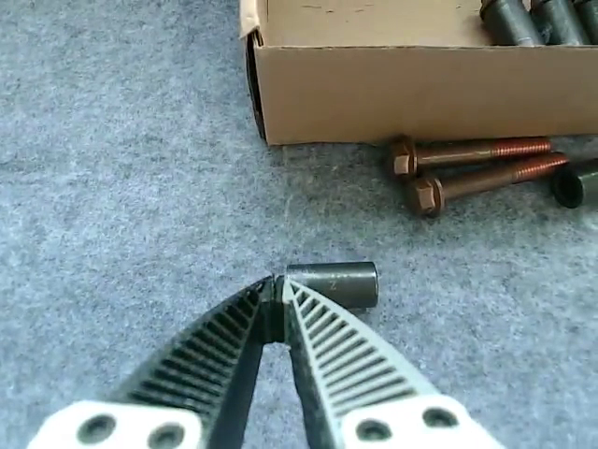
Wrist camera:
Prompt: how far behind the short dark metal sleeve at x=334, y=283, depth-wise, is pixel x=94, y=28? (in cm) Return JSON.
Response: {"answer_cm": 6.6}

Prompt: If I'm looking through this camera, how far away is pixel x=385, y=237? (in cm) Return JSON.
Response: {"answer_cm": 17.8}

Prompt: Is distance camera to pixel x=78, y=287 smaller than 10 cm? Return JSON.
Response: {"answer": false}

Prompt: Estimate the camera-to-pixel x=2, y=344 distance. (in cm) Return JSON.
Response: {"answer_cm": 16.4}

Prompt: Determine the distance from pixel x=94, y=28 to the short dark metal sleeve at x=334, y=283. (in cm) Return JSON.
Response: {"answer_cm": 18.6}

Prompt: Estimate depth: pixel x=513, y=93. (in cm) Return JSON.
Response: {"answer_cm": 15.8}

